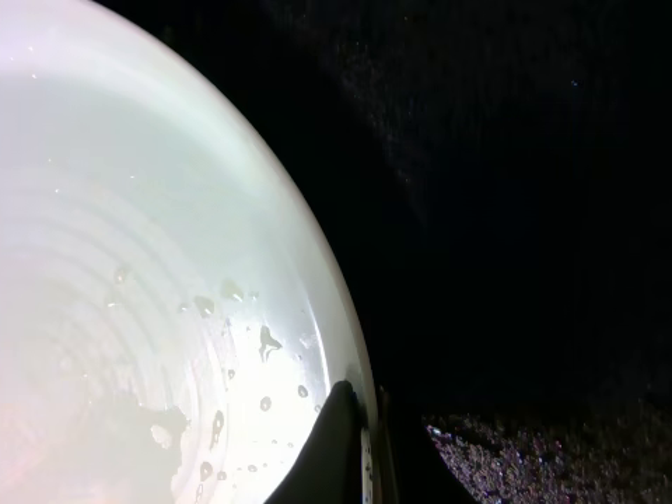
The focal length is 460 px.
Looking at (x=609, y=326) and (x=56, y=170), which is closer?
(x=609, y=326)

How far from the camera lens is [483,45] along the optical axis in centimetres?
8.6

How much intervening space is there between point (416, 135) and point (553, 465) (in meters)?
0.077

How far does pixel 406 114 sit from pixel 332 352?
0.053m

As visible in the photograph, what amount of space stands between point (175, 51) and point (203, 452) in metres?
0.096

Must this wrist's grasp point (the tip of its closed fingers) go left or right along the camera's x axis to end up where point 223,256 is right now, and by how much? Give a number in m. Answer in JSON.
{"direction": "left", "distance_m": 0.030}

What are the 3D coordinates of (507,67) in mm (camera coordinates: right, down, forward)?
(33, -36, 86)

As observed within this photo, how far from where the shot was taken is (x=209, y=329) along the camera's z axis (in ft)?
0.357

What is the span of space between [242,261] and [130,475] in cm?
6.9

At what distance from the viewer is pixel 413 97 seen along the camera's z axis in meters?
0.091

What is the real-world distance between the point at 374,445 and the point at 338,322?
2.5 cm

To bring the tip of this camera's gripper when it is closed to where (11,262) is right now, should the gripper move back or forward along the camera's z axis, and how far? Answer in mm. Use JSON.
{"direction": "forward", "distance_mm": 27}

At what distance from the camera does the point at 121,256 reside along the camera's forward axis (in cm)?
11.3

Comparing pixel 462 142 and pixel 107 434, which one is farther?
pixel 107 434

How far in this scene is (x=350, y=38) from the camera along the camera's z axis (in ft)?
0.304

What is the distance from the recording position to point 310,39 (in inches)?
3.73

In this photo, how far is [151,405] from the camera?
11.7 cm

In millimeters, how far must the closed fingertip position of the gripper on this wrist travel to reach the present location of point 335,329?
18

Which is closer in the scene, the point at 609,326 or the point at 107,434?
the point at 609,326

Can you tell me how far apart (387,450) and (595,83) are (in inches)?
3.00

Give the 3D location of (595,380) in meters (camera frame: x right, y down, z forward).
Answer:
(0.054, 0.027, 0.091)

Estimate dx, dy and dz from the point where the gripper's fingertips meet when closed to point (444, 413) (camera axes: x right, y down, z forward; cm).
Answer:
(2.0, 0.2, 0.6)

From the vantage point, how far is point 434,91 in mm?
90

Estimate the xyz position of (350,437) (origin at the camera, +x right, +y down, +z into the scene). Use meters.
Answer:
(0.002, 0.030, 0.074)

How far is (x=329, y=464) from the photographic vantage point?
0.063m
